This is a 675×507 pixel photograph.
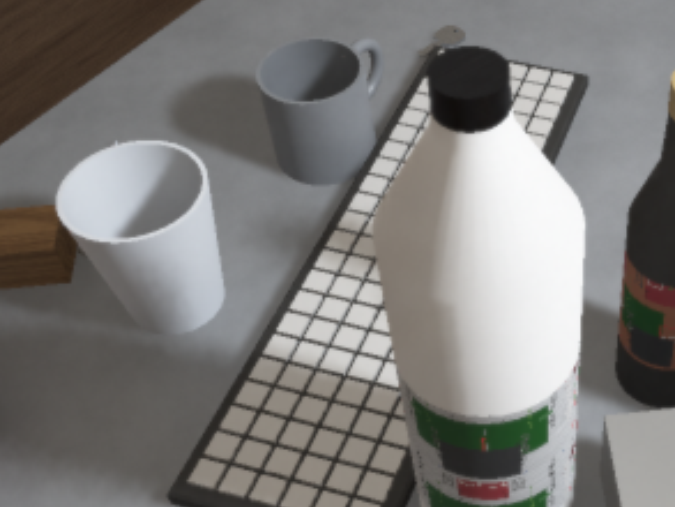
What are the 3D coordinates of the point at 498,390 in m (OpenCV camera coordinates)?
(0.069, 0.059, 0.460)

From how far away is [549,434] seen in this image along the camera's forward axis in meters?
0.500

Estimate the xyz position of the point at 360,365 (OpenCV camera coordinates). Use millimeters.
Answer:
(15, 69, 678)

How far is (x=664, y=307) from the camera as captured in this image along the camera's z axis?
1.879ft

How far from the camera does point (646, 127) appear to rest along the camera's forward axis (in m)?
0.814

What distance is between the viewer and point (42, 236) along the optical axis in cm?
76.7

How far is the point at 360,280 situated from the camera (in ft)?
2.395

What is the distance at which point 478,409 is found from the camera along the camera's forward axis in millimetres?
471

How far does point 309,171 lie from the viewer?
809 mm

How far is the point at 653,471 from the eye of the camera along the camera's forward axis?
0.546 meters
